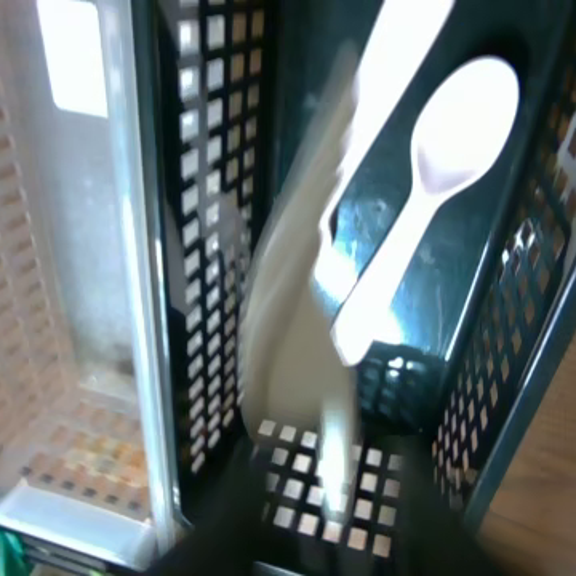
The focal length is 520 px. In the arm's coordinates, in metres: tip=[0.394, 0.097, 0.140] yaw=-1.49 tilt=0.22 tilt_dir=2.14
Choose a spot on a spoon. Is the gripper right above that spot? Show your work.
Spoon: at (466, 120)
Spot straight below the gripper: (400, 192)
Error right in the image ≈ 0.023 m
Error up in the image ≈ 0.034 m
Image right, in the arm's axes = (cos(yaw), sin(yaw)) = (cos(-1.49), sin(-1.49)) = (0.081, -0.997)
Image up, in the arm's axes = (-sin(yaw), cos(yaw)) = (0.997, 0.081)
Move = error right × image right + error up × image up = 0.023 × (0.081, -0.997) + 0.034 × (0.997, 0.081) = (0.036, -0.020) m
Target = tip + move = (0.394, 0.097) + (0.036, -0.020) = (0.430, 0.077) m
Length of the move = √(0.036² + (-0.020)²) = 0.041 m
Lined up (within 0.02 m)? 0.041 ≥ 0.02, so no
